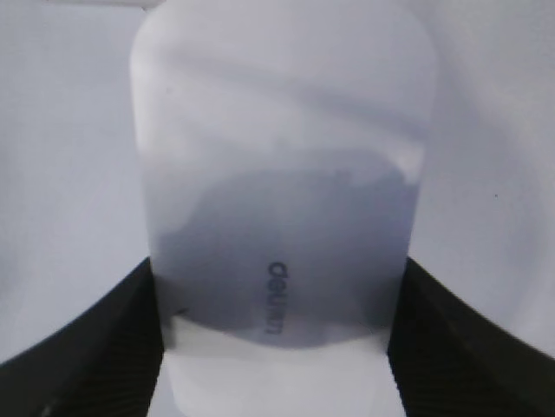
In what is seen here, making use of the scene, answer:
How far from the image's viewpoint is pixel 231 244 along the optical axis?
0.324ft

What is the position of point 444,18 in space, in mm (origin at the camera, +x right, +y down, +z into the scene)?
(142, -150, 371)

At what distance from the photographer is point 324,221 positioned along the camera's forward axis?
0.096 meters

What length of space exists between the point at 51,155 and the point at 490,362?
1.101 feet

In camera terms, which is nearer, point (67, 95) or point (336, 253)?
point (336, 253)

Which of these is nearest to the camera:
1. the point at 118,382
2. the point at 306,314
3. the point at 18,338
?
the point at 118,382

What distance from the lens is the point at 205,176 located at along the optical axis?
0.304 ft

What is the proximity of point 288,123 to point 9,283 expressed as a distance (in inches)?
12.50

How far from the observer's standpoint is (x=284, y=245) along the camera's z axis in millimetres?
98

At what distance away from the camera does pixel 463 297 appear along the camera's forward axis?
36.3cm

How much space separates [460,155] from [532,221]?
0.280ft

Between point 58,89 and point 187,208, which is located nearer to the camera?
point 187,208

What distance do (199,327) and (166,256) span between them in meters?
0.023

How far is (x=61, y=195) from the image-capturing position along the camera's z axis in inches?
12.86

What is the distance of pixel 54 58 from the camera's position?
13.05 inches

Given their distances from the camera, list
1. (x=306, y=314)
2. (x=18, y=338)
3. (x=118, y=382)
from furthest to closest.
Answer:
(x=18, y=338)
(x=306, y=314)
(x=118, y=382)

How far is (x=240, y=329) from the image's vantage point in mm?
110

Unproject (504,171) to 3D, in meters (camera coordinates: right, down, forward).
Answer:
(0.194, -0.018, 0.371)

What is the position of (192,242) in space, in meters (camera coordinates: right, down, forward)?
(-0.020, 0.012, 0.099)

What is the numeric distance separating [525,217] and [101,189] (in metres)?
0.353

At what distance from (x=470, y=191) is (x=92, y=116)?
316mm

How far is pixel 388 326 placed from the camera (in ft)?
0.368

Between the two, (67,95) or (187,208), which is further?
(67,95)
